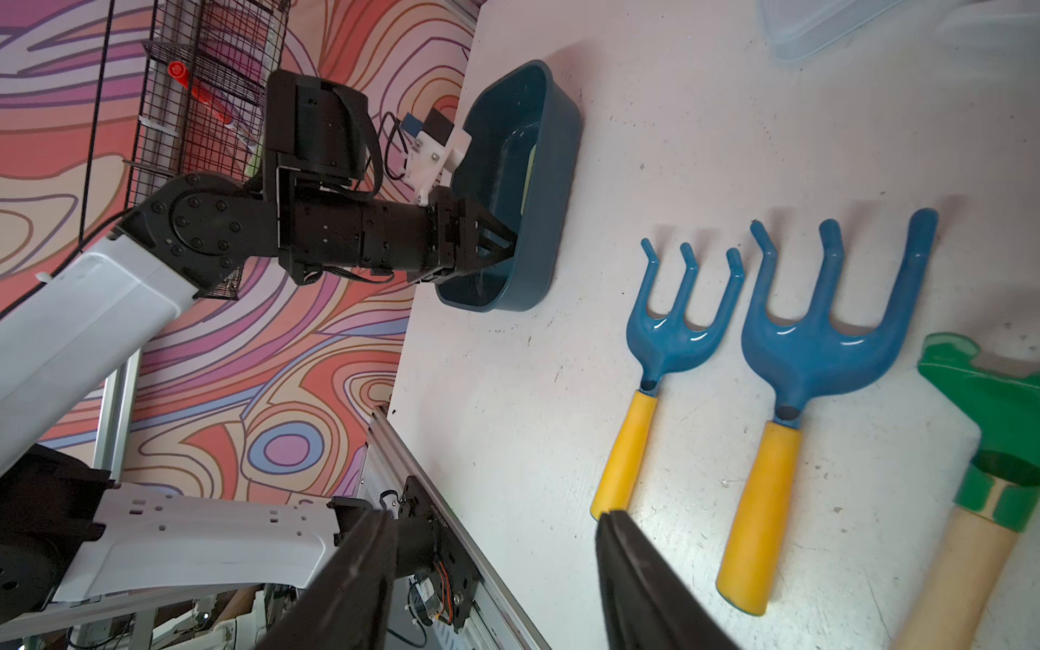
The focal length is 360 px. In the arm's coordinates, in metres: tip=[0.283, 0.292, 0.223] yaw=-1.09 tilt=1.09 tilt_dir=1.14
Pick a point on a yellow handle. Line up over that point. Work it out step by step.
Yellow handle: at (760, 522)
Going straight down, the gripper lands at: (756, 490)
Error right in the image ≈ -0.001 m
Error up in the image ≈ -0.015 m
Image right, in the arm's axes = (cos(yaw), sin(yaw)) = (cos(-1.09), sin(-1.09)) = (0.462, -0.887)
Image up, in the arm's axes = (-sin(yaw), cos(yaw)) = (0.887, 0.462)
Move = error right × image right + error up × image up = -0.001 × (0.462, -0.887) + (-0.015) × (0.887, 0.462) = (-0.014, -0.006) m
New position = tip + move = (0.283, 0.292) + (-0.014, -0.006) = (0.269, 0.286) m
Length of the move = √((-0.014)² + (-0.006)²) = 0.015 m
Lined up to begin with (within 0.02 m)? 0.015 < 0.02, so yes
